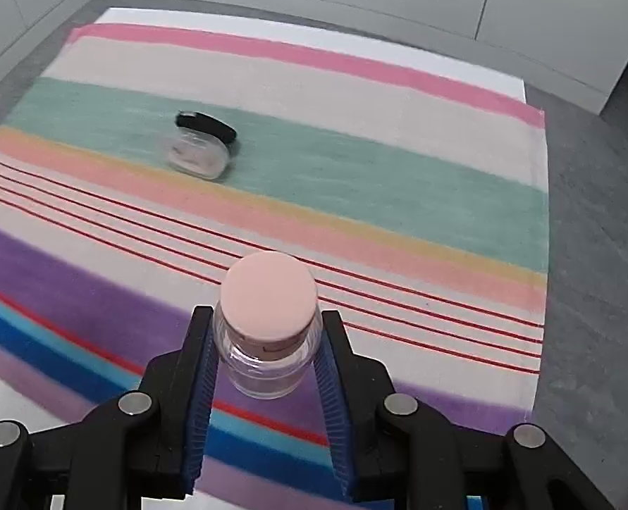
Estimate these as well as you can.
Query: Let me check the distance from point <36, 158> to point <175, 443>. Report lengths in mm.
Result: 394
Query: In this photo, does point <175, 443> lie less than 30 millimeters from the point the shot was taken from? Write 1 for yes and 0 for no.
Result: 0
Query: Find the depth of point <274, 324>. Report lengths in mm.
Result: 82
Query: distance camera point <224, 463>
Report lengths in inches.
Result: 9.8
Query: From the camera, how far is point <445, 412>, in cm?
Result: 26.8
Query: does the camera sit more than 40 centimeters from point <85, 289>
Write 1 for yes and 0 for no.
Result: 0
